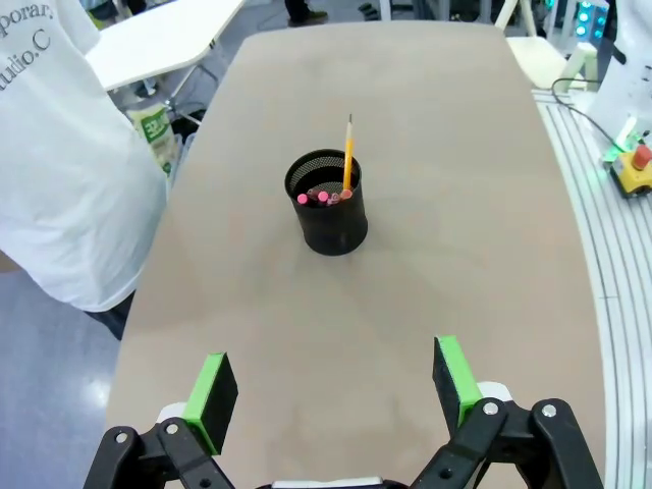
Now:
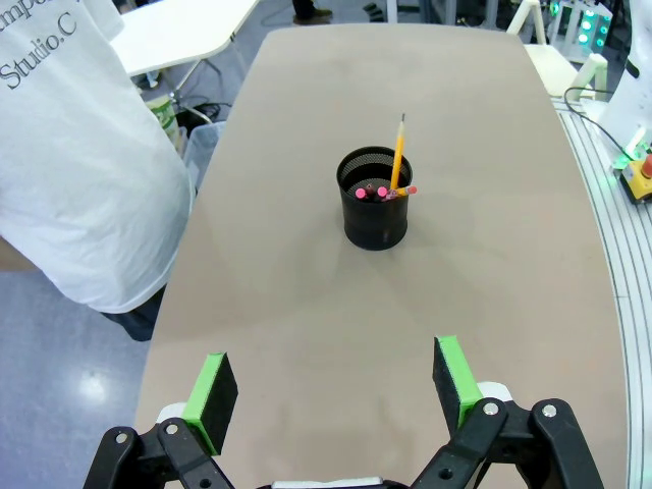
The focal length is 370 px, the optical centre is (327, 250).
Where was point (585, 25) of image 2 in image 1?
[582, 17]
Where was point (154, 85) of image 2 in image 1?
[152, 92]
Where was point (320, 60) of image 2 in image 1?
[292, 63]
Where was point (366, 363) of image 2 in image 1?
[319, 370]
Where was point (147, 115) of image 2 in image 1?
[120, 123]
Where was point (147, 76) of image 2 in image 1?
[144, 84]
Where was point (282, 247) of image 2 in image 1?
[243, 253]
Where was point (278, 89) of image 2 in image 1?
[249, 94]
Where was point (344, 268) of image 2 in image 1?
[302, 273]
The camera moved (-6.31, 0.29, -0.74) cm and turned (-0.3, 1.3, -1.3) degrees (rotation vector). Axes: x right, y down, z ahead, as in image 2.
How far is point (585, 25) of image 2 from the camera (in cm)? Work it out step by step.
Match in image 1: (582, 17)
Lens distortion: too large to triangulate
Depth ~ 192.7 cm
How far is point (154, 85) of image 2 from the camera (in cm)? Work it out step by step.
Match in image 1: (152, 92)
Lens distortion: too large to triangulate
Depth ~ 244.8 cm
